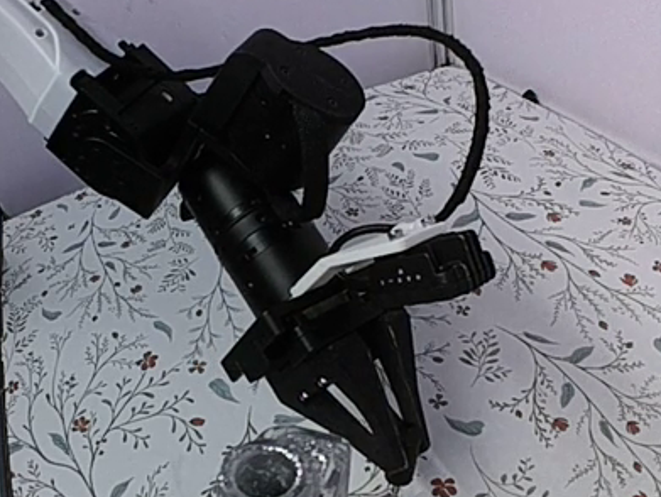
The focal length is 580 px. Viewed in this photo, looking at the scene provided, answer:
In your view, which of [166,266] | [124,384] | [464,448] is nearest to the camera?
[464,448]

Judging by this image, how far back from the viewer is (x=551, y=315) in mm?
436

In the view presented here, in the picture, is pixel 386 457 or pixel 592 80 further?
pixel 592 80

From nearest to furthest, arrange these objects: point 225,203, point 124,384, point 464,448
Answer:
point 225,203 → point 464,448 → point 124,384

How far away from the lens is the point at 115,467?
36.6 centimetres

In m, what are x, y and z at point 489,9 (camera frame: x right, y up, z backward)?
(0.238, 0.350, -0.779)

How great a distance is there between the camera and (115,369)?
442 millimetres

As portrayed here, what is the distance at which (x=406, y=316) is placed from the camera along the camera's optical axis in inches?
12.06

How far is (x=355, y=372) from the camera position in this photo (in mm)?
278

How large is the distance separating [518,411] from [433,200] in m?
0.265

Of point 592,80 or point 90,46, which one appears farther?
point 592,80

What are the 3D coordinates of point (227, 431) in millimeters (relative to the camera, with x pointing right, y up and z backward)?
(-71, -128, -384)

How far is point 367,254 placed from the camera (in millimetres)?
250

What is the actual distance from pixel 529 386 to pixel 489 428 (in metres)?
0.048

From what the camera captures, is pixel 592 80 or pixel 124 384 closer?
pixel 124 384

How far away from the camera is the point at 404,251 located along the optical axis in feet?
0.790

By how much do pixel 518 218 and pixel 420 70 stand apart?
1.524 feet

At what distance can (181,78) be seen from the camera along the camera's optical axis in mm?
324

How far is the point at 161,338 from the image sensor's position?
18.38 inches

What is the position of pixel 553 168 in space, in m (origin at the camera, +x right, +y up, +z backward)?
(0.248, 0.089, -0.605)

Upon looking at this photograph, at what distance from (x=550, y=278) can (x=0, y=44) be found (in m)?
0.444

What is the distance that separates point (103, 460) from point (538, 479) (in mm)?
298

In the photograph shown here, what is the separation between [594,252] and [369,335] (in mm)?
297
